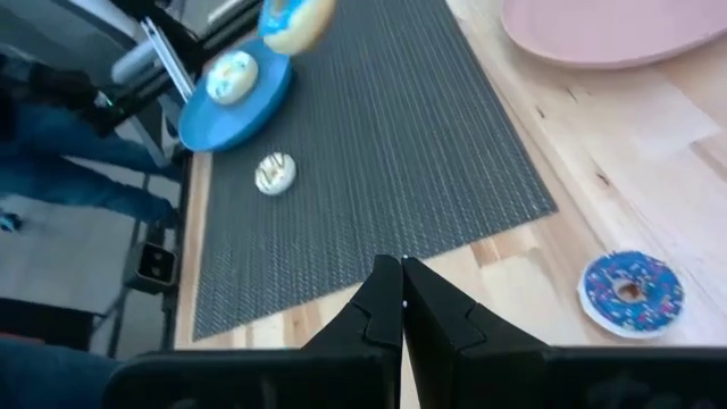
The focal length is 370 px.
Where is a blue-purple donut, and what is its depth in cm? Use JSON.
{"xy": [637, 317], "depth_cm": 19.8}
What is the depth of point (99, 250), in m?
2.24
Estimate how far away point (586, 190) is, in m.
0.26
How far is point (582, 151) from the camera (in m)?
0.27
